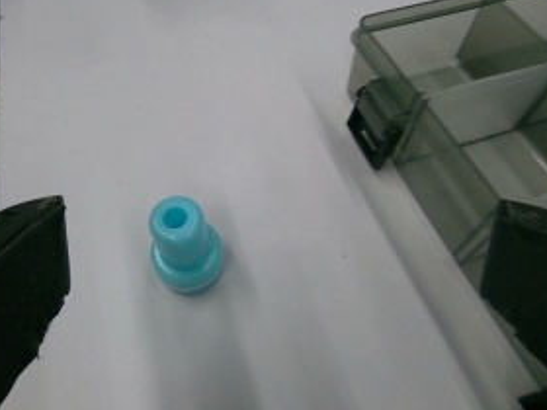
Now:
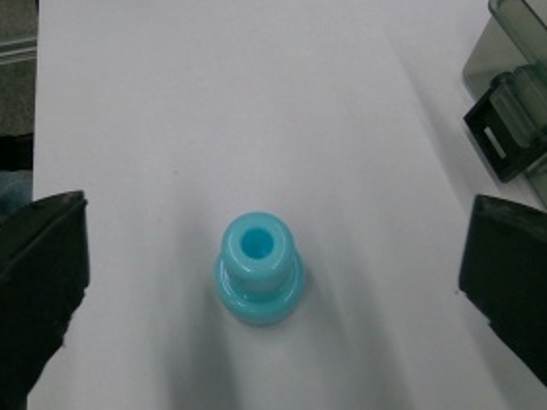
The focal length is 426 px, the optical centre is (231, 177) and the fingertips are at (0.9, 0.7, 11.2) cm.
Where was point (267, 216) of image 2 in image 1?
[184, 198]
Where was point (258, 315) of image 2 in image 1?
[185, 281]
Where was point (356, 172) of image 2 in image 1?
[265, 171]
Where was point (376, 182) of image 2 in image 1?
[281, 178]
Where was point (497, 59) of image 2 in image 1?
[363, 77]
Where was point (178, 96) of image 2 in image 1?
[121, 121]
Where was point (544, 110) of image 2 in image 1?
[389, 110]
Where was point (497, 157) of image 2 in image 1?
[370, 151]
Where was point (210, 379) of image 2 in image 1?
[153, 341]
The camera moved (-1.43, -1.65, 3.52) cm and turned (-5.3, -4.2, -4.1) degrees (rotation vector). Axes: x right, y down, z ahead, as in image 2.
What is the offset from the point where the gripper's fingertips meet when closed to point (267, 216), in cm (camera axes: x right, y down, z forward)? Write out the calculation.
Match in image 1: (184, 198)
Lens distortion: small
With the camera's turn undone = (184, 198) rotated by (5.3, 4.2, 4.1) degrees = (215, 156)
Parallax in y = 156 - 216 = -60 px
Pixels from centre = 156 - 177 = -21 px
Depth = (focal length · move down - pixels from centre · move ahead) / parallax = (426 · (-1.65) - (-21) · 3.52) / (-60) = (-702.9 - (-73.92)) / (-60) = -628.98 / (-60) = 10.5 cm
Right of the camera = (x - centre x) · depth / focal length = (267 - 231) · 10.5 / 426 = 0.9 cm
Down from the camera = (y - centre y) · depth / focal length = (216 - 177) · 10.5 / 426 = 1.0 cm
From the fingertips = (right, down, depth) - fingertips = (0.9, 1.0, 10.5) - (0.9, 0.7, 11.2) = (0.0, 0.3, -0.7) cm
Is that point where the fingertips would close? yes
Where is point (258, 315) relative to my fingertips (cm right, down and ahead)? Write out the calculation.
Match in image 1: (185, 281)
Lens distortion: small
With the camera's turn undone = (185, 281) rotated by (5.3, 4.2, 4.1) degrees = (211, 237)
Parallax in y = 237 - 315 = -78 px
Pixels from centre = 237 - 177 = 60 px
Depth = (focal length · move down - pixels from centre · move ahead) / parallax = (426 · (-1.65) - 60 · 3.52) / (-78) = (-702.9 - 211.2) / (-78) = -914.1 / (-78) = 11.7 cm
Right of the camera = (x - centre x) · depth / focal length = (258 - 231) · 11.7 / 426 = 0.7 cm
Down from the camera = (y - centre y) · depth / focal length = (315 - 177) · 11.7 / 426 = 3.8 cm
From the fingertips = (right, down, depth) - fingertips = (0.7, 3.8, 11.7) - (0.9, 0.7, 11.2) = (-0.2, 3.1, 0.5) cm
Is that point where the fingertips would close? no
